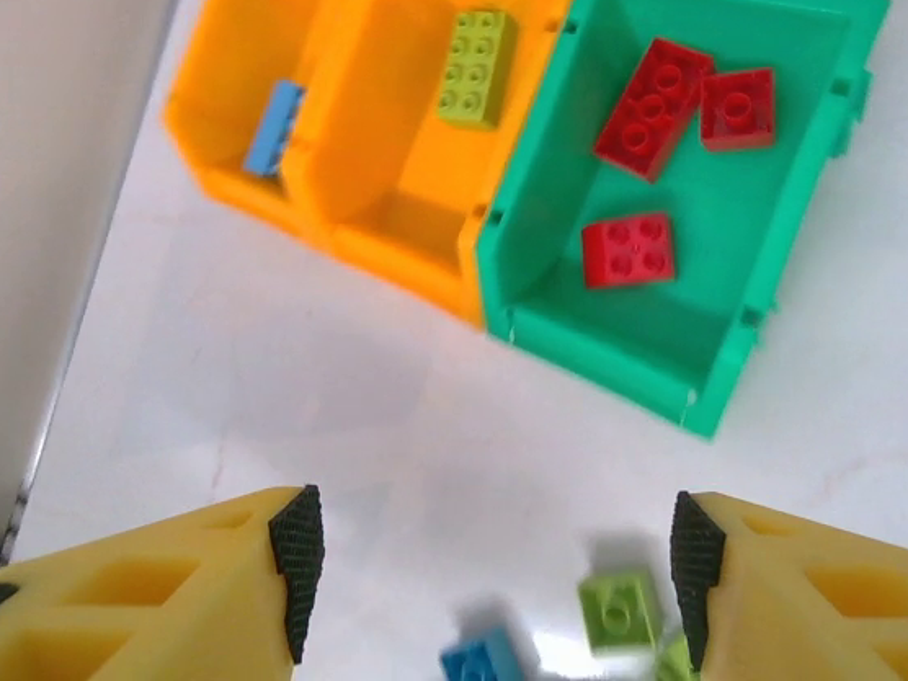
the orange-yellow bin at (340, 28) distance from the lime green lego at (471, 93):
3 in
